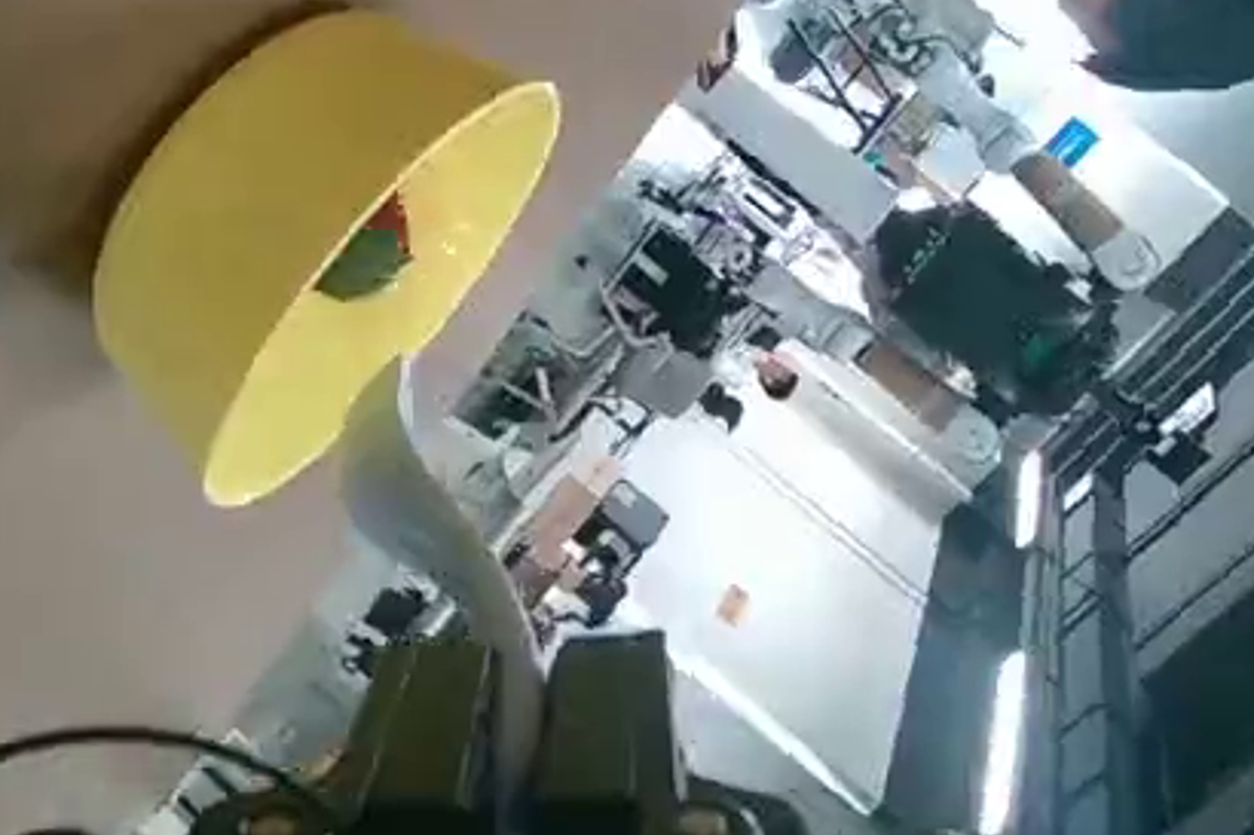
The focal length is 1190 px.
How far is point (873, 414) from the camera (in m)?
7.420
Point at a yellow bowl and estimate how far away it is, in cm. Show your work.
Position in the image: (344, 111)
Edge pixels: (145, 397), (467, 57)
Apparent size = sqrt((467 - 145)**2 + (397 - 57)**2) = 468 px
Physical size ~ 9.4 cm
Distance = focal length * physical size / apparent size = 1190 * 9.4 / 468 = 23.9 cm
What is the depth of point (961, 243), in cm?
211.0
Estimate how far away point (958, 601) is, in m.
7.102
